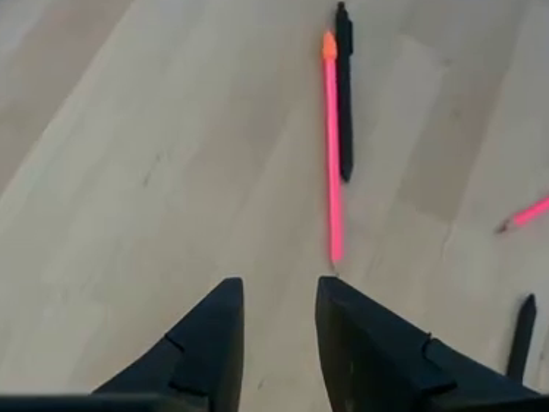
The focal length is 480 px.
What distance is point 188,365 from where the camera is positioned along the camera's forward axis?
0.065 metres

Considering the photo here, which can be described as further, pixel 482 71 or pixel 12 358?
pixel 482 71

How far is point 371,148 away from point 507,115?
12.4 cm

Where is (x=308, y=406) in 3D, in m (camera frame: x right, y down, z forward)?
(0.021, 0.128, 0.300)

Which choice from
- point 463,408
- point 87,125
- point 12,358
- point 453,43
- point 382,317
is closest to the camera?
point 463,408

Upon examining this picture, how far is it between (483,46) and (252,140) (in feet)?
0.712

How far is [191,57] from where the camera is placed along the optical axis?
0.344 m

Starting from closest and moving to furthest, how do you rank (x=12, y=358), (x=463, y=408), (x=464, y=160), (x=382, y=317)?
(x=463, y=408) < (x=382, y=317) < (x=12, y=358) < (x=464, y=160)

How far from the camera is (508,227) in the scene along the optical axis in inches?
14.42

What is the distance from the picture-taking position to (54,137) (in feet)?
1.001

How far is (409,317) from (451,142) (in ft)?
0.457

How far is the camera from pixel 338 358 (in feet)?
0.285

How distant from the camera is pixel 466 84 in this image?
1.295ft

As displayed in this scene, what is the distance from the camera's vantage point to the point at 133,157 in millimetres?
315

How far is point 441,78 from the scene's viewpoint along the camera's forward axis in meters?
0.390

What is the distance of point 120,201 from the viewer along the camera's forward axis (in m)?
0.305

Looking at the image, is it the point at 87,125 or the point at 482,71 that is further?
the point at 482,71

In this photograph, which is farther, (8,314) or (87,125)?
(87,125)

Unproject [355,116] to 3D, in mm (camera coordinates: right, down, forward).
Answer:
(59, -66, 363)

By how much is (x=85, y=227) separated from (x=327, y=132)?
18.2cm

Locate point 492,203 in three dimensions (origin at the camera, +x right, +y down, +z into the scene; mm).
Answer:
(163, -2, 372)

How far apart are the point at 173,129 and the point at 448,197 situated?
0.208 m

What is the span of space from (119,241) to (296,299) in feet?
0.402
